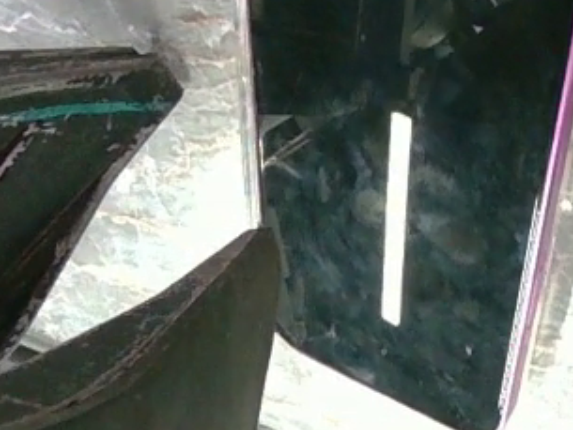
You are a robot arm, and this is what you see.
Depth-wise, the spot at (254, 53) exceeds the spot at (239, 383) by 5.0 cm.
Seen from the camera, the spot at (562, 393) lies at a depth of 20.1 cm.
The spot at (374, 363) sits 20.7 cm from the camera.
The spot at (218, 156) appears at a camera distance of 21.9 cm.
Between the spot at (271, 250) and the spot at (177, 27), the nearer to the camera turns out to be the spot at (271, 250).
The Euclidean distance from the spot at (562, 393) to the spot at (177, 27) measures 13.2 cm.
